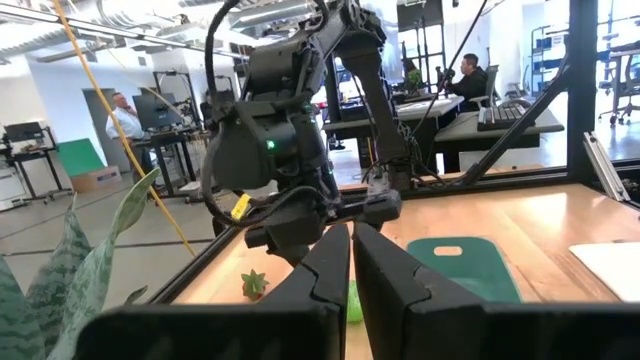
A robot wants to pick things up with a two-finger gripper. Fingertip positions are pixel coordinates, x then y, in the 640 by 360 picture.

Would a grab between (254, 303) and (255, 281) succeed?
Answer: Yes

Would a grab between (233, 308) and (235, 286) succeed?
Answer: No

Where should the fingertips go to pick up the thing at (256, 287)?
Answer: [[243, 299], [270, 283]]

